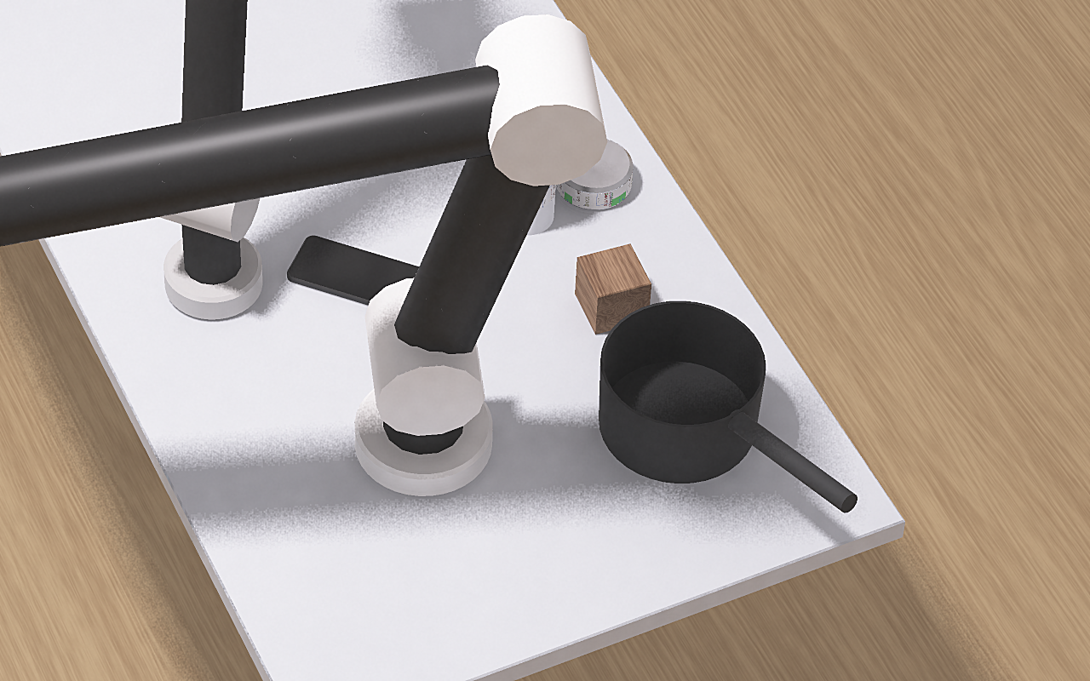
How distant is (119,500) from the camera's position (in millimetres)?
4417

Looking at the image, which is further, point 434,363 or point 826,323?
point 826,323

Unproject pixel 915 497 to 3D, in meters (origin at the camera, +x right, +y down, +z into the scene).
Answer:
(0.471, 0.200, 4.462)

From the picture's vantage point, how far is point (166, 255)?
12.277 ft

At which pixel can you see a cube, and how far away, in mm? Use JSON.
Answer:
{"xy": [610, 286], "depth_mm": 3695}

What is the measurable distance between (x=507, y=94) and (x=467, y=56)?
2.616 feet

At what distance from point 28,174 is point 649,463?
73.8cm

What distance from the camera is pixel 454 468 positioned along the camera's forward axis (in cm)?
356.1

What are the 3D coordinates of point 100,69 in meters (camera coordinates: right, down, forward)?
(-0.503, -0.307, 3.966)

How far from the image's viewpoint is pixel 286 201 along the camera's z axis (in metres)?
3.84

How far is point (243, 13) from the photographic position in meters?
3.49

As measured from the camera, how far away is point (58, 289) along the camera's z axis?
182.79 inches

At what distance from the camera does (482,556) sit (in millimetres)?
3533

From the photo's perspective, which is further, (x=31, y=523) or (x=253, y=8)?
(x=31, y=523)

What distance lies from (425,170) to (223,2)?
19.00 inches

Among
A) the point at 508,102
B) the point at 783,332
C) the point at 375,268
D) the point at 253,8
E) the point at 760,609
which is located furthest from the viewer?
the point at 783,332

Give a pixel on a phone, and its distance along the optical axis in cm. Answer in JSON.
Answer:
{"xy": [346, 270], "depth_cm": 376.8}

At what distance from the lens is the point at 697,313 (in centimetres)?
364.8

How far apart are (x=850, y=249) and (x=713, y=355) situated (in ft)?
3.57
